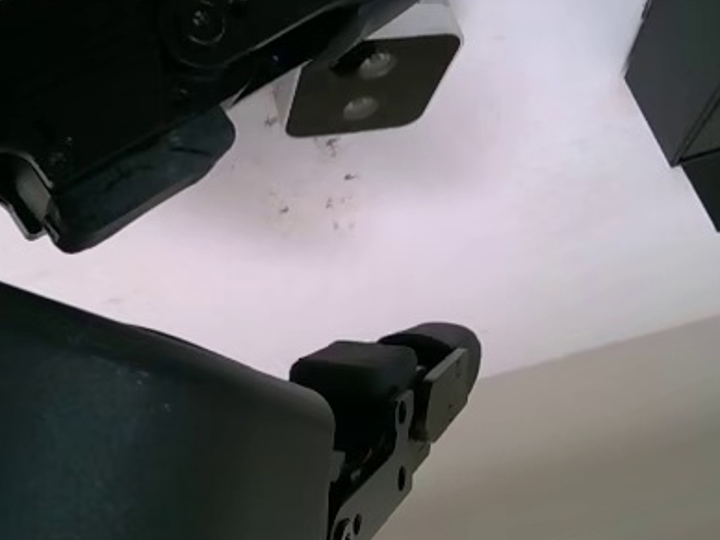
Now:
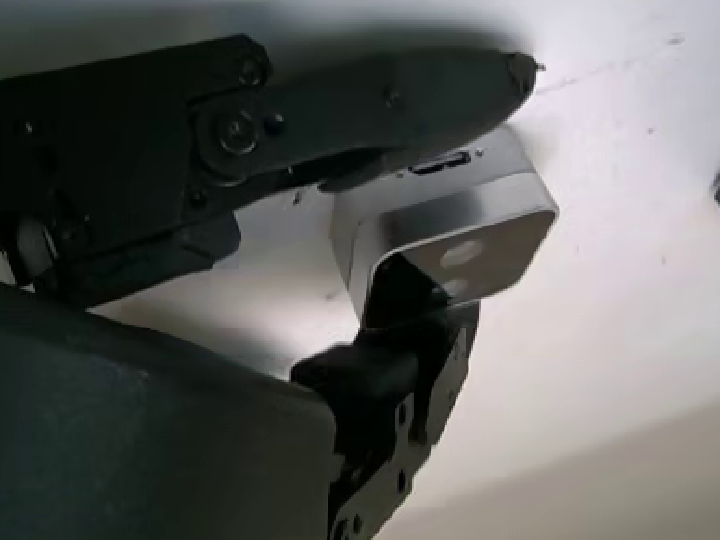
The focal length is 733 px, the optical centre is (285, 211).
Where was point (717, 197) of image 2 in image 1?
[626, 78]
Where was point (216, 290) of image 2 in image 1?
hidden
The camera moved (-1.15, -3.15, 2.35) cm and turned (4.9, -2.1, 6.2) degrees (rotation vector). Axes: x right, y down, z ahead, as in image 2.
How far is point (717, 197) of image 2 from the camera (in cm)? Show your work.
Match in image 1: (626, 78)
Lens distortion: small
Corrected for the turn = (626, 78) rotated by (-4.9, 2.1, -6.2) degrees = (641, 103)
Disparity in y = 103 - 197 = -94 px
Pixels from centre = 103 - 211 = -108 px
Depth = (focal length × move down - pixels from centre × move ahead) / disparity = (733 × (-3.15) - (-108) × 2.35) / (-94) = (-2308.95 - (-253.8)) / (-94) = -2055.15 / (-94) = 21.9 cm
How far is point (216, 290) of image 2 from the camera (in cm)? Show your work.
Match in image 1: hidden, so can't triangulate
Depth ≈ 17.1 cm
